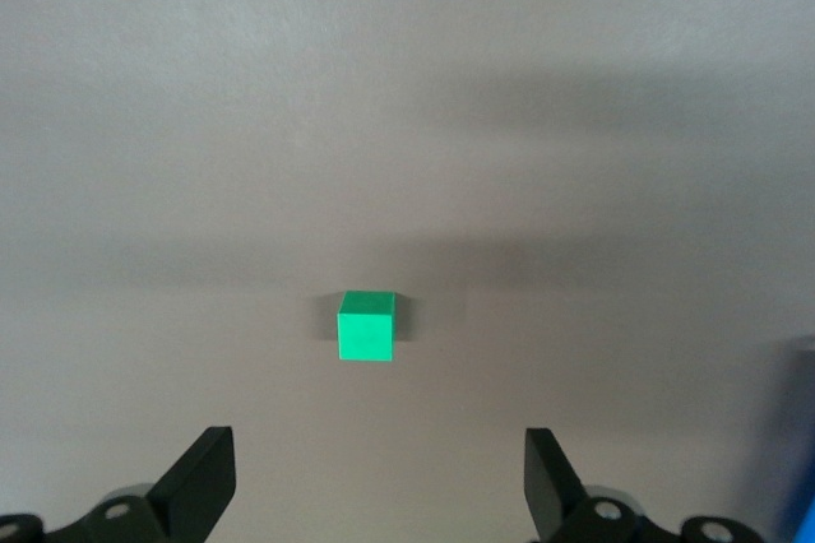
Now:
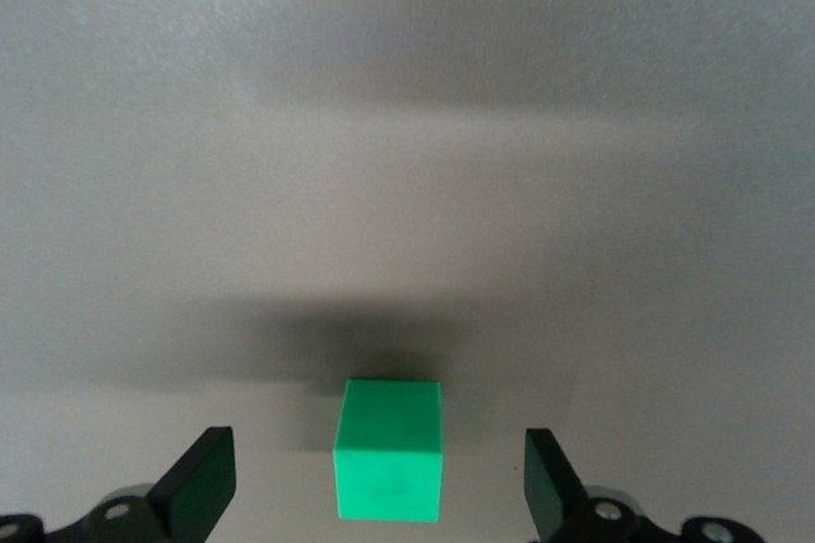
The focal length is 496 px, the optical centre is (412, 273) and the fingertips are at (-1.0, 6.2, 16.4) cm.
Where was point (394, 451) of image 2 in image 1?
[366, 316]
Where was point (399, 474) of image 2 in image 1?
[371, 328]
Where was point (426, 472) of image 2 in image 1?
[385, 326]
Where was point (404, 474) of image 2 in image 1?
[374, 328]
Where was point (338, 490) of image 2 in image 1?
[334, 339]
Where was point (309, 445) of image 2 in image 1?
[317, 334]
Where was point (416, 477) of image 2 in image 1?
[380, 330]
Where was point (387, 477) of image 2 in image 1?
[365, 330]
